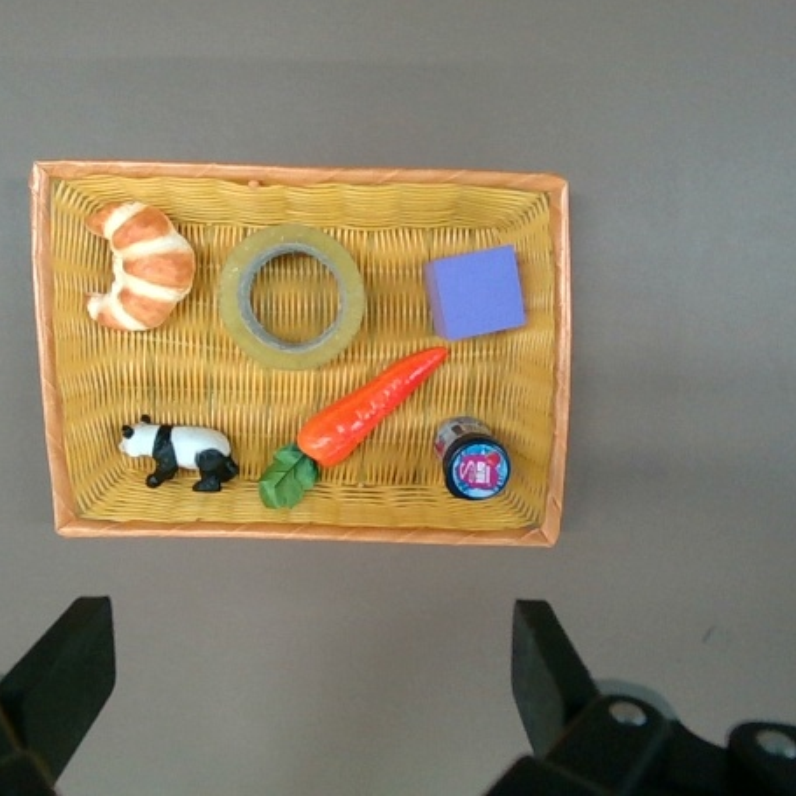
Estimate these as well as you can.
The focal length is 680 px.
What's the span of the basket at pixel [184, 375] along its longest direction? No need to be exact. Tell me briefly.
Approximately 399 millimeters.

